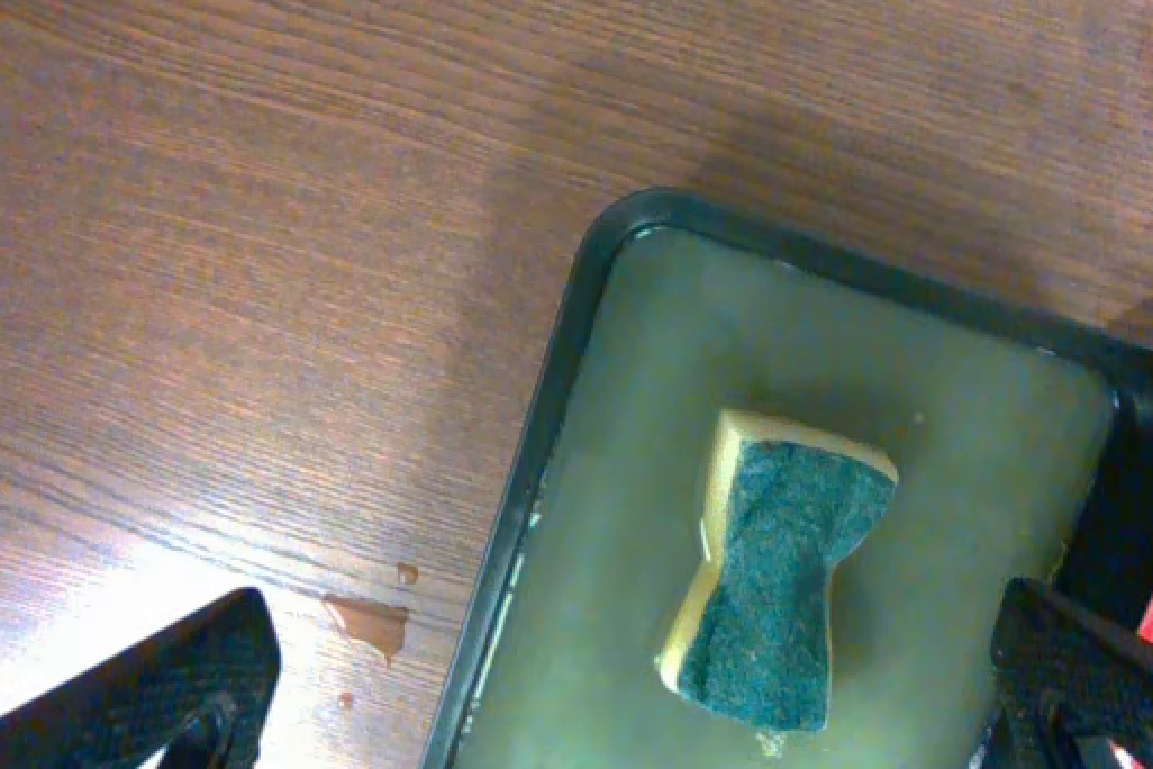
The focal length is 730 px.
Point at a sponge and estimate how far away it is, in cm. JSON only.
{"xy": [801, 484], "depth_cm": 21.7}
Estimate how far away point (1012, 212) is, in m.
0.239
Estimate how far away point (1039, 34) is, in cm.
23.3
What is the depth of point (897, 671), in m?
0.253
